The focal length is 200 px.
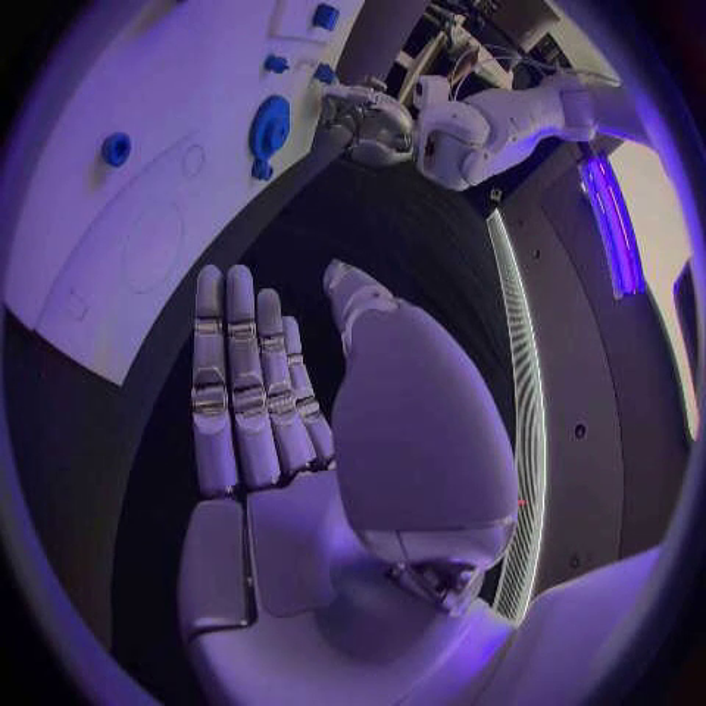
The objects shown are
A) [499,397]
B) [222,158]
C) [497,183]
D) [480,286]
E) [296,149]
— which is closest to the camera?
[222,158]

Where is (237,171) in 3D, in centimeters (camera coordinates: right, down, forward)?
(-11.9, -15.7, 16.1)

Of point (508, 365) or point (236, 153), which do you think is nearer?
point (236, 153)

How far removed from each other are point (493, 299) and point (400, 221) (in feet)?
3.27

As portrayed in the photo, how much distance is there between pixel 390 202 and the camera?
1.16 m

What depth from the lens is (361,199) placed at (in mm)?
1046

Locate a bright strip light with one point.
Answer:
(611,206)

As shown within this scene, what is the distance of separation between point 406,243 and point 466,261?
2.244 feet

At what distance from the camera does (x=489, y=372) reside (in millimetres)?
1089

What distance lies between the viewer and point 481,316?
1229mm

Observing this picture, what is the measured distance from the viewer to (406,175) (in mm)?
1406

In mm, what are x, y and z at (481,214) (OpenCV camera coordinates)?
(1821, -1509, 2075)

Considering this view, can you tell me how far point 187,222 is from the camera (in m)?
0.13

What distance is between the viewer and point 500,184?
1.81 m

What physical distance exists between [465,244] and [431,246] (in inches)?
22.15

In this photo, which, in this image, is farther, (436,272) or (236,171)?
(436,272)

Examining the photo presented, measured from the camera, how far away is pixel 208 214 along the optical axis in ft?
0.51

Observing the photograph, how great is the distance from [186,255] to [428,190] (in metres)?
1.96
